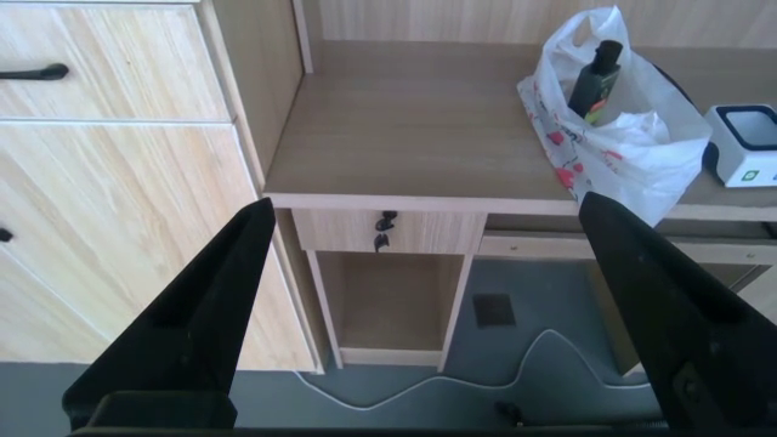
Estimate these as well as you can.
The bag located at (x=613, y=128) is approximately 11.7 in in width.
